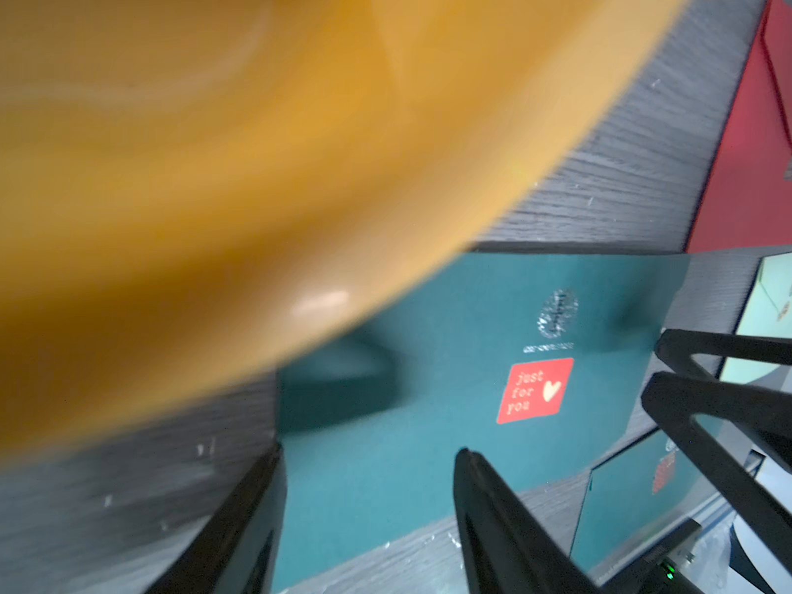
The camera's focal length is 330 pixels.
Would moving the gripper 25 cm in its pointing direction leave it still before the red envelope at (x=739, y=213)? no
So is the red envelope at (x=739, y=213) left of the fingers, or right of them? right
